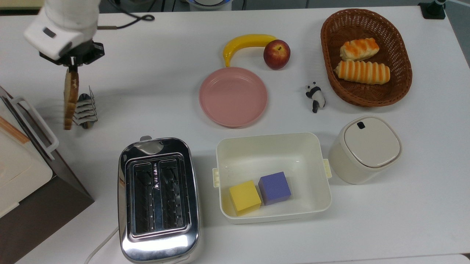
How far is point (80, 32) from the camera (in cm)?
58.1
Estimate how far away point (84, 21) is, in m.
0.565
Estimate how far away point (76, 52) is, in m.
0.651
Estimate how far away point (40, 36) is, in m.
0.560
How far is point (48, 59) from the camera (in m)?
0.691
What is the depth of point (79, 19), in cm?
55.5
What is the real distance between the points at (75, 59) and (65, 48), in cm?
17.0
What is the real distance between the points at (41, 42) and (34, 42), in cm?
1.1
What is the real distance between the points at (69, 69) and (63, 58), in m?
0.038
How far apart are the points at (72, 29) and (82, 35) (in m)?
0.021
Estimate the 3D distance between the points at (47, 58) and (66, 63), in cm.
4.6
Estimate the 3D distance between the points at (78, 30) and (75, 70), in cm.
22.2
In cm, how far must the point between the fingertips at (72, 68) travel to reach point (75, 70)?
1.4
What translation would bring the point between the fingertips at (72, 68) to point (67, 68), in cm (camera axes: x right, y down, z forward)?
-0.2, 0.3, -2.0
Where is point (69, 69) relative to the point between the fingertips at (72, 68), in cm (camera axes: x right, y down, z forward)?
0.3, 0.6, -2.1
